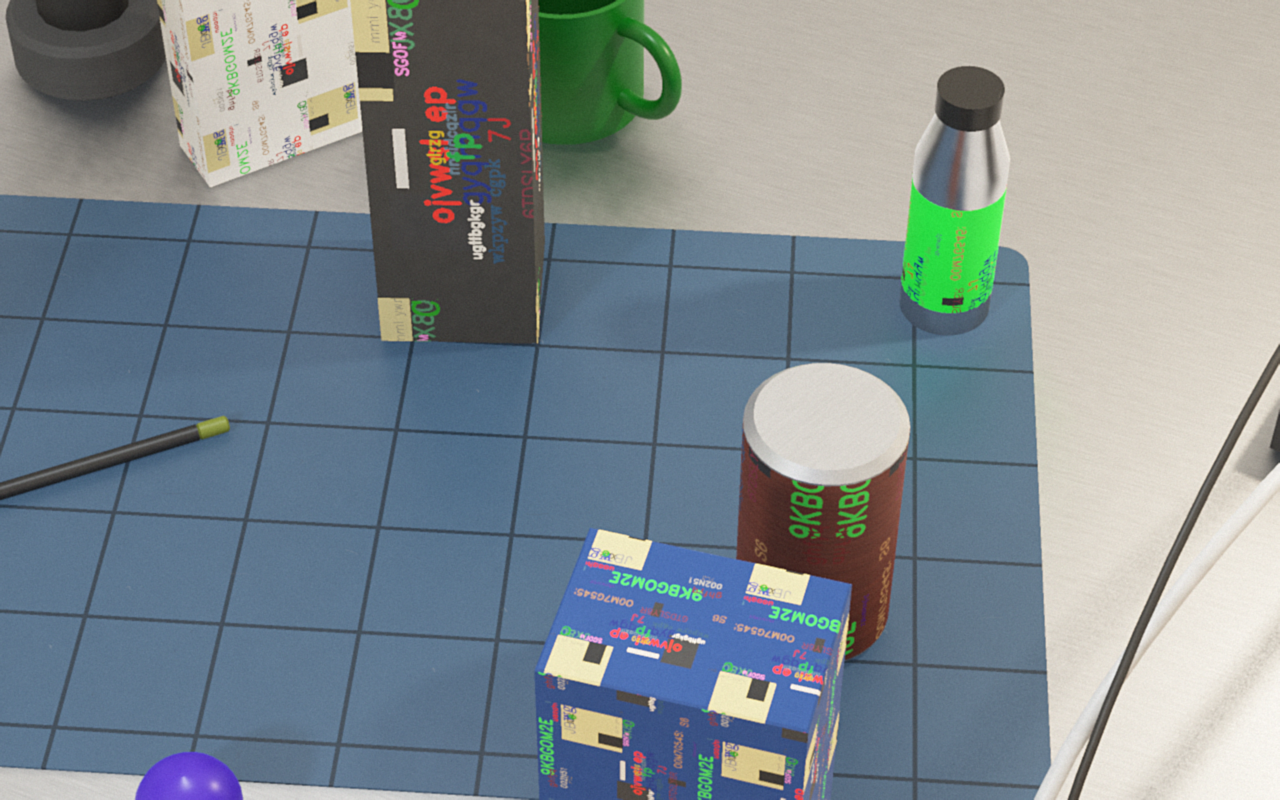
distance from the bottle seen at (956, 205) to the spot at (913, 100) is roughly 0.193m
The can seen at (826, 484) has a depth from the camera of 1.023m.
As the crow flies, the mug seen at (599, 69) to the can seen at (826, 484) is 0.362m.
